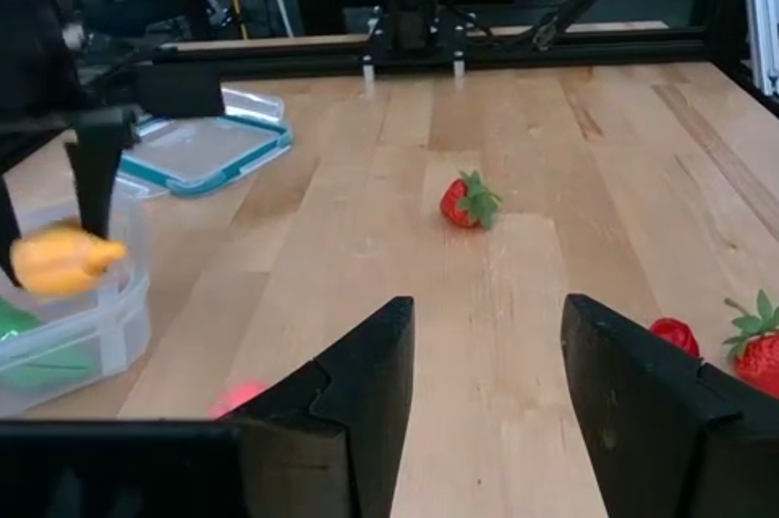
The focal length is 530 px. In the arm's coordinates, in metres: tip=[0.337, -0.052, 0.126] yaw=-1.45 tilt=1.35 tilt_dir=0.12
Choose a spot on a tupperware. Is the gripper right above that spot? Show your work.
Tupperware: at (39, 332)
Where the gripper would land: below the image
Error right in the image ≈ -0.192 m
Error up in the image ≈ 0.089 m
Image right, in the arm's axes = (cos(yaw), sin(yaw)) = (cos(-1.45), sin(-1.45)) = (0.121, -0.993)
Image up, in the arm's axes = (-sin(yaw), cos(yaw)) = (0.993, 0.121)
Move = error right · image right + error up · image up = -0.192 · (0.121, -0.993) + 0.089 · (0.993, 0.121) = (0.065, 0.201) m
Target = tip + move = (0.337, -0.052) + (0.065, 0.201) = (0.402, 0.149) m
Length of the move = √(0.065² + 0.201²) = 0.211 m
Lined up (within 0.02 m)? 0.211 ≥ 0.02, so no
